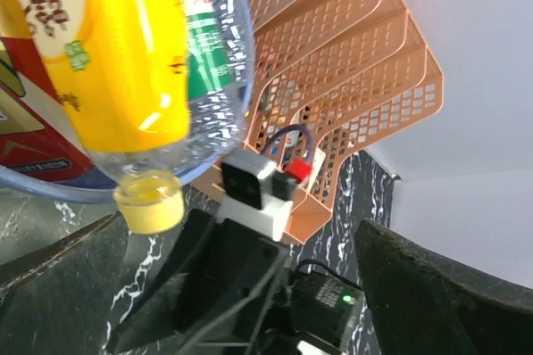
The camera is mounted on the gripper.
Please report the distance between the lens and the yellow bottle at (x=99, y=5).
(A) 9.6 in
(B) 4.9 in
(B) 4.9 in

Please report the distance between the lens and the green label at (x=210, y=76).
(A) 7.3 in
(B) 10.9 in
(A) 7.3 in

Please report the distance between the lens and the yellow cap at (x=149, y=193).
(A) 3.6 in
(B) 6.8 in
(B) 6.8 in

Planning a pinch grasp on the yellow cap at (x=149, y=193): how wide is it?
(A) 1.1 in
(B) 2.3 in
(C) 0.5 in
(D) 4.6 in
(A) 1.1 in

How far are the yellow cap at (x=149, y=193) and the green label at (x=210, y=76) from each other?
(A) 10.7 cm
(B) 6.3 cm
(B) 6.3 cm

